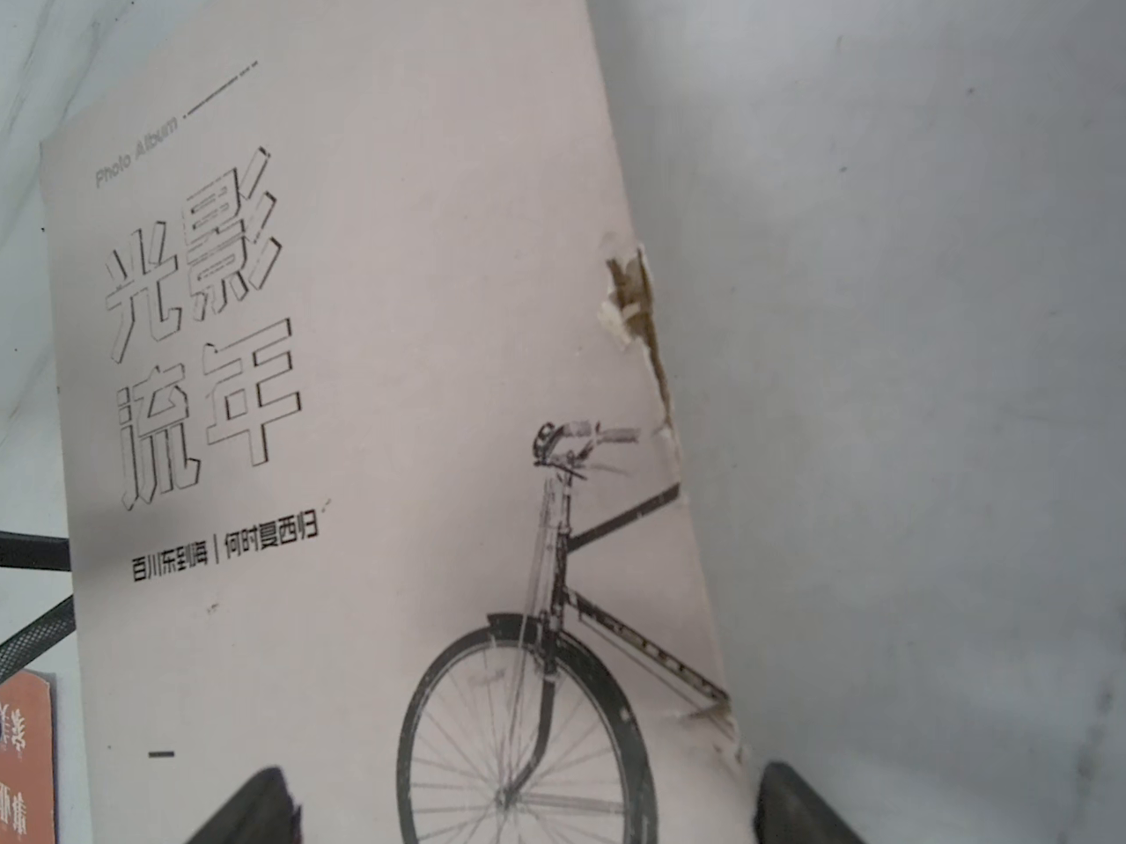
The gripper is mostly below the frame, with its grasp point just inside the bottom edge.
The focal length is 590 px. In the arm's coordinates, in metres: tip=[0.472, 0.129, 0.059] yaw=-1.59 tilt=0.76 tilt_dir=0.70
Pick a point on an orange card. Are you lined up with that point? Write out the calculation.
Orange card: pixel (4, 792)
Spot straight below the gripper: (564, 770)
Error right in the image ≈ -0.367 m
Error up in the image ≈ -0.101 m
Image right, in the arm's axes = (cos(yaw), sin(yaw)) = (cos(-1.59), sin(-1.59)) = (-0.019, -1.000)
Image up, in the arm's axes = (-sin(yaw), cos(yaw)) = (1.000, -0.019)
Move = error right · image right + error up · image up = -0.367 · (-0.019, -1.000) + (-0.101) · (1.000, -0.019) = (-0.094, 0.369) m
Goal = tip + move = (0.472, 0.129) + (-0.094, 0.369) = (0.378, 0.498) m
Length of the move = √((-0.094)² + 0.369²) = 0.381 m
Lined up (within 0.02 m)? 0.381 ≥ 0.02, so no
